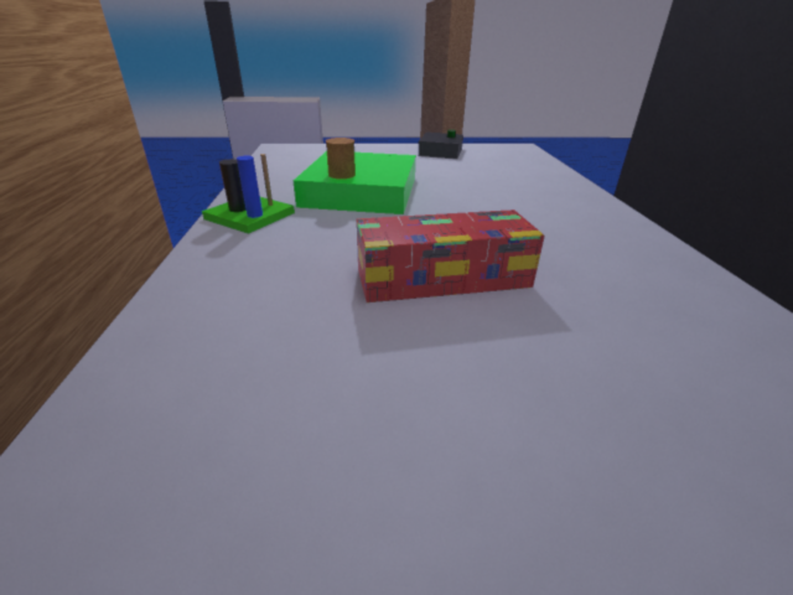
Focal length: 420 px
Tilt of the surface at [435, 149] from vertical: 1°
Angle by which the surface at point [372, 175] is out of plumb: 90°
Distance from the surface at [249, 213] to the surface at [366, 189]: 14 centimetres
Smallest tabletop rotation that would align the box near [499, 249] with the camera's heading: 78°
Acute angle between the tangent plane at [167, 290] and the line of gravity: 90°
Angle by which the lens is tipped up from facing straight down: 57°
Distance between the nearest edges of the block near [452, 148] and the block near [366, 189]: 14 centimetres
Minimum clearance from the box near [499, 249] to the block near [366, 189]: 14 centimetres
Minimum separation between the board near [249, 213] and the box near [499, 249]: 15 centimetres
